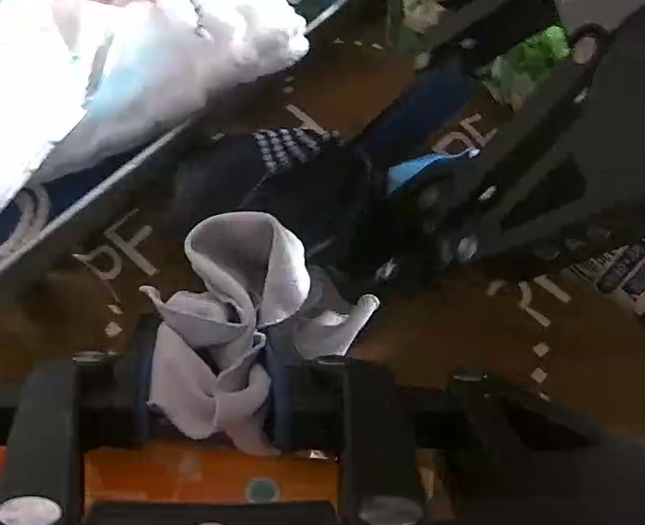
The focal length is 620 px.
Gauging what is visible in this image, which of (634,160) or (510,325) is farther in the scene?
(510,325)

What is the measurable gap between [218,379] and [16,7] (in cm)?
13.0

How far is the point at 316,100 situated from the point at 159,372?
0.159m

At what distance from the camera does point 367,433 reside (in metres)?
0.085

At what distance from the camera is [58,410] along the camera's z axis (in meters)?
0.084

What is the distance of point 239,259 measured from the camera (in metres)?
0.156

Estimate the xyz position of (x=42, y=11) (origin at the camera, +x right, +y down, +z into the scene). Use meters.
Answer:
(-0.083, -0.075, 0.162)

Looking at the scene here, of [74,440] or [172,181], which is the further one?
[172,181]

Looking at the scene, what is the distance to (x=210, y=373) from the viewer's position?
127mm

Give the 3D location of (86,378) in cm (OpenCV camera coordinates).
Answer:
(-4.1, 2.1, 10.3)

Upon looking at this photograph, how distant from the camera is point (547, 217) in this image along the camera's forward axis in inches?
5.13

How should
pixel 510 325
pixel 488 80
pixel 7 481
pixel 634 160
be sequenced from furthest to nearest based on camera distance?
pixel 488 80, pixel 510 325, pixel 634 160, pixel 7 481

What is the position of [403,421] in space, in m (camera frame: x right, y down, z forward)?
(0.012, 0.023, 0.089)

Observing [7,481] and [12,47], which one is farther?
[12,47]

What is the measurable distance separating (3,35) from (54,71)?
0.066ft

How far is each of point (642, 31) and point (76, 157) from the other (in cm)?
17.3

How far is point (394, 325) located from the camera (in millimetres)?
198

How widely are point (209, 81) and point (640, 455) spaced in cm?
16.6

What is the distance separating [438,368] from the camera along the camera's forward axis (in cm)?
19.4

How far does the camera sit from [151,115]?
19.1cm

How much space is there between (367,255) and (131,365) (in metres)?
0.089

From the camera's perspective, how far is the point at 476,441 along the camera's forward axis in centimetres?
8.6

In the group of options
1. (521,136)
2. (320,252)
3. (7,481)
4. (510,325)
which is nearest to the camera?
(7,481)
